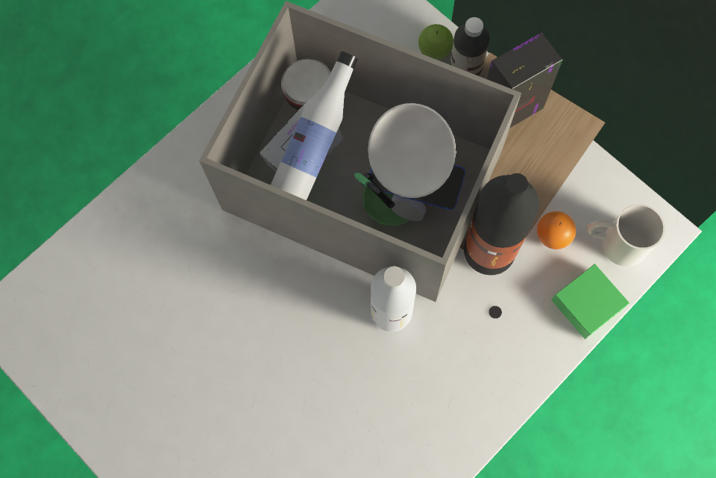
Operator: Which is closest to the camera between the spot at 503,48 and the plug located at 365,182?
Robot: plug located at 365,182
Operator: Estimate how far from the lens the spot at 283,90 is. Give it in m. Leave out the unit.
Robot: 1.49
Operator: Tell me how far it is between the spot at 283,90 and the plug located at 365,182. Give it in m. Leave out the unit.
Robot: 0.22
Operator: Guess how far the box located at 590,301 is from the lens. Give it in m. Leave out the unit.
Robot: 1.47
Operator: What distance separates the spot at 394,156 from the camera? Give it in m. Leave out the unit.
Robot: 1.45
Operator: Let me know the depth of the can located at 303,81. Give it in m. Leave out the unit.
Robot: 1.49
